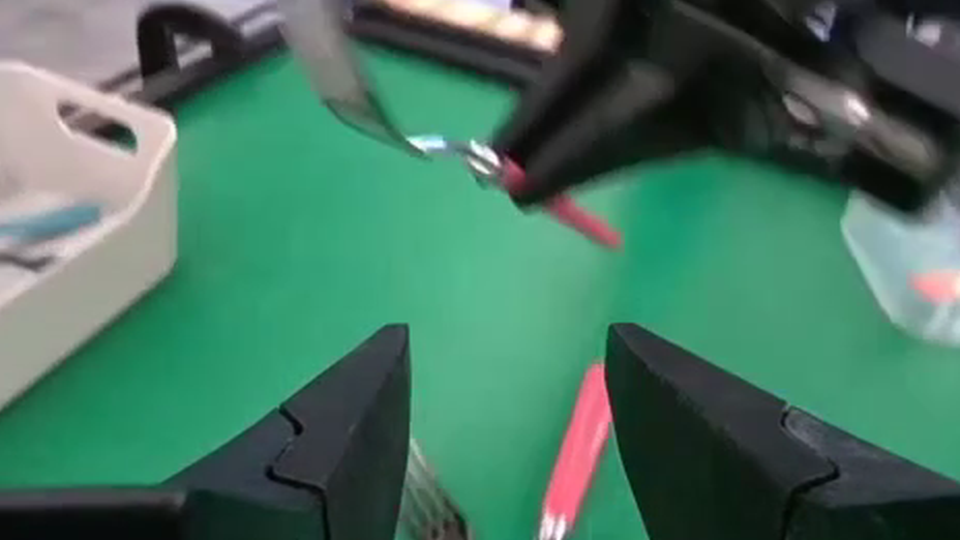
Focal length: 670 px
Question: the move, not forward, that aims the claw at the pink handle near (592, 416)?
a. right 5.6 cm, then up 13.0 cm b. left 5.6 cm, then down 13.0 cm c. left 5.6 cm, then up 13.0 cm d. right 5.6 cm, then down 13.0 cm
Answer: d

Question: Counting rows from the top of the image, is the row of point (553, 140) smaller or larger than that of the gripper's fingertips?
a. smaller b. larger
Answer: a

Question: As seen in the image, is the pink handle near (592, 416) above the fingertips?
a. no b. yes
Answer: a

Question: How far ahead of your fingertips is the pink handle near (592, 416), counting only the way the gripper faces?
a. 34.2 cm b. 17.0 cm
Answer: b

